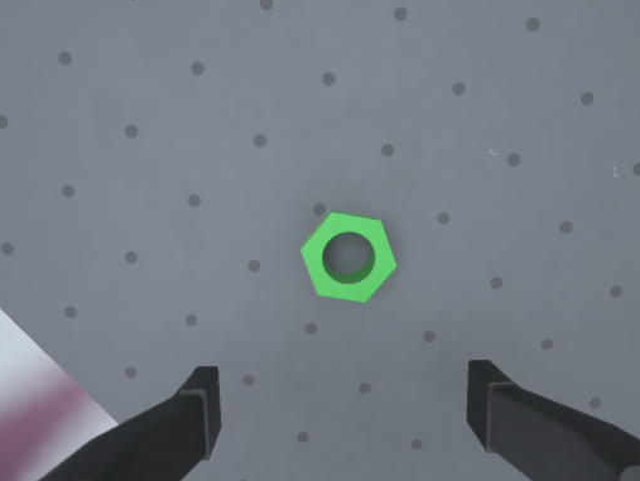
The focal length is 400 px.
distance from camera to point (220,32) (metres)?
0.186 metres
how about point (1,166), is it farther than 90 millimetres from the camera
yes
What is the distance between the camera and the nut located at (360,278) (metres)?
0.188 metres
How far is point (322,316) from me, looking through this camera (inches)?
8.2 inches
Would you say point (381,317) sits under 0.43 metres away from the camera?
yes
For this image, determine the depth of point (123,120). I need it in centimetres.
19.2 centimetres
